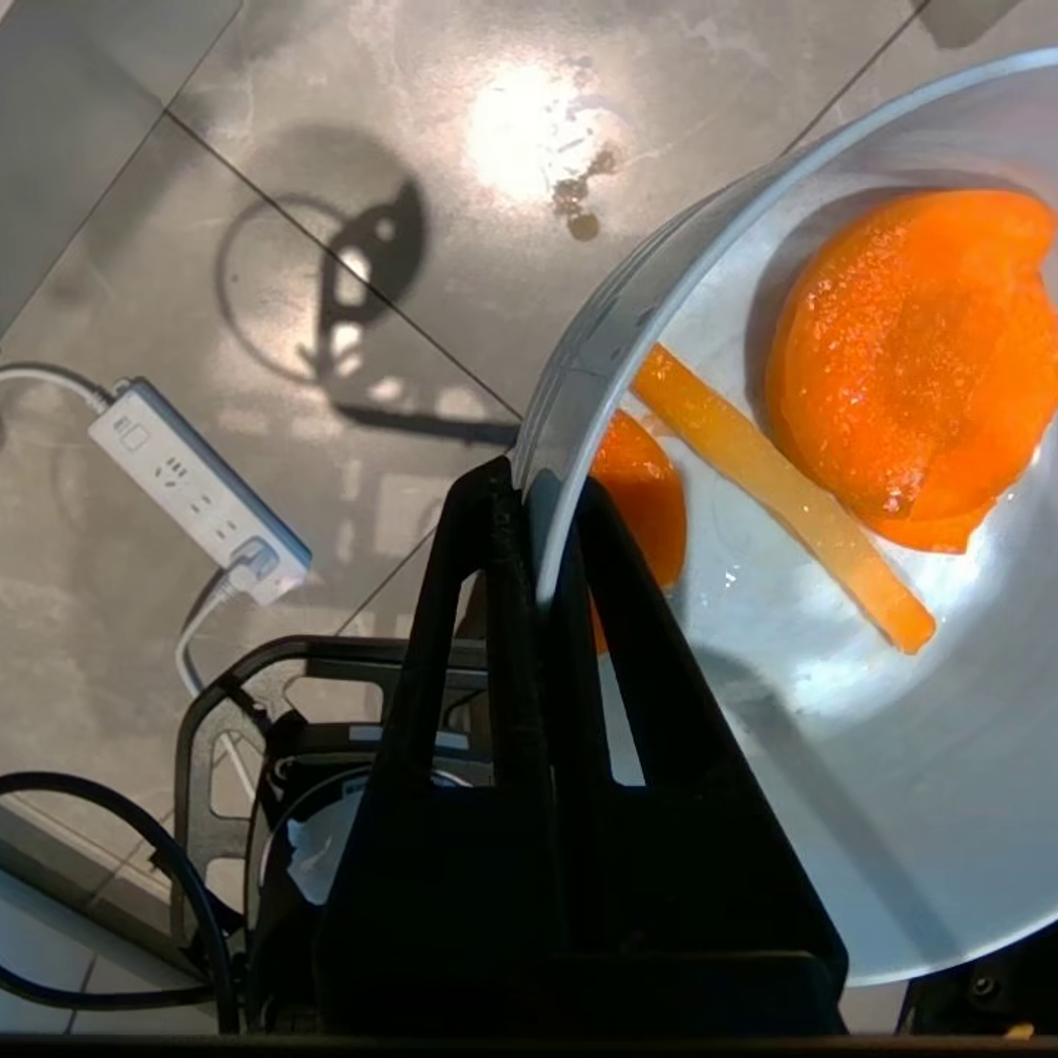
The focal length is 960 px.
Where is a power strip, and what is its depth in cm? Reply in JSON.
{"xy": [146, 435], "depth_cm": 77.3}
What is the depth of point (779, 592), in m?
0.152
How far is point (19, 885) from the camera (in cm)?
96.5
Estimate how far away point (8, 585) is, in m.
0.853
